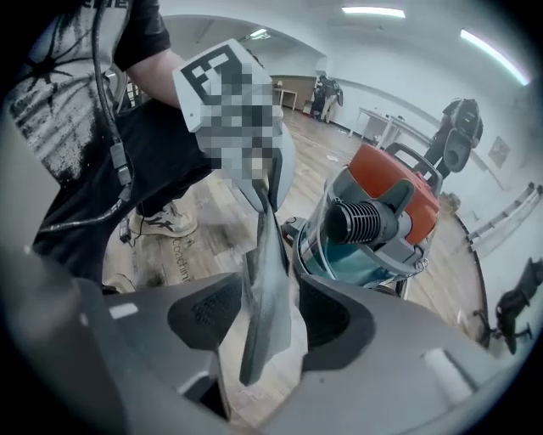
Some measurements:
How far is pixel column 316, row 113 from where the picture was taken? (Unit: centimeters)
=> ~329.2cm
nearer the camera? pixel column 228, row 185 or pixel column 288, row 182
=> pixel column 288, row 182
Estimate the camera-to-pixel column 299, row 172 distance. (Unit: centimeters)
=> ~94.4cm
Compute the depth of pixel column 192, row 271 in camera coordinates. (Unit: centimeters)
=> ~39.8cm
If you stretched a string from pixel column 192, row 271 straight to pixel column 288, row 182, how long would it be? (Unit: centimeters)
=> ~46.5cm
